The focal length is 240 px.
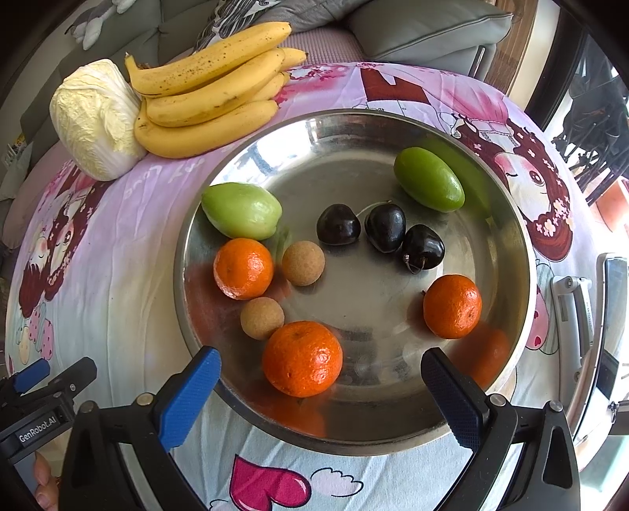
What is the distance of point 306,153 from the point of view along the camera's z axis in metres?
0.184

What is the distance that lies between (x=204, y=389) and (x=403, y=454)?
4.65 inches

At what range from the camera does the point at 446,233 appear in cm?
15.9

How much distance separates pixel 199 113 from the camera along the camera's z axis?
6.89 inches

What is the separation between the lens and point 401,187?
0.175m

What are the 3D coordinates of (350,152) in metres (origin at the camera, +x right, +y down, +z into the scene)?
(0.027, -0.106, 0.186)

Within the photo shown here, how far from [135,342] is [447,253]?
24.9 centimetres

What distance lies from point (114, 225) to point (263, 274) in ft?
0.684

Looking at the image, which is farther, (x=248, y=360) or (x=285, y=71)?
(x=285, y=71)

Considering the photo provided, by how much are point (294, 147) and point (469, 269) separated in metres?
0.165

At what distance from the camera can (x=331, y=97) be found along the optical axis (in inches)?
8.95

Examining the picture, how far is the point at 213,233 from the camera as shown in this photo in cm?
15.6

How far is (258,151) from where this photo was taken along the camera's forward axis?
0.167m

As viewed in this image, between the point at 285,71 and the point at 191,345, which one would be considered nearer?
the point at 191,345

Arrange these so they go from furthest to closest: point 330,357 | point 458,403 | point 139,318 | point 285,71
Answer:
point 285,71 → point 139,318 → point 330,357 → point 458,403

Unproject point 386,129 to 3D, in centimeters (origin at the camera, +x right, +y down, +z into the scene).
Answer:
(5.6, -12.4, 16.9)

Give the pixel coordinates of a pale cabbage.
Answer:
[96, 119]

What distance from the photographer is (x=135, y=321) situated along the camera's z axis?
6.08 inches

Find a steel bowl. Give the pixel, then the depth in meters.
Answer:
(507,219), 0.131 meters
